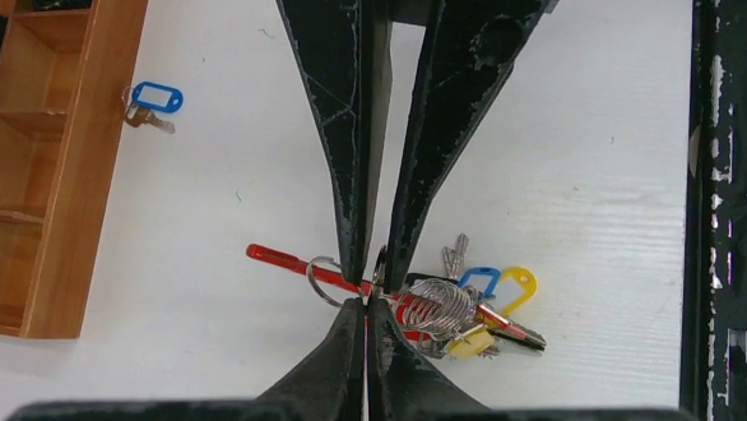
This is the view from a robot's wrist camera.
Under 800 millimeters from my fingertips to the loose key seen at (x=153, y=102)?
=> yep
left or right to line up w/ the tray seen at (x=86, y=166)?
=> left
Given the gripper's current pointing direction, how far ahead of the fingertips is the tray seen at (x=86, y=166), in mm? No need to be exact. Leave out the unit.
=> 212
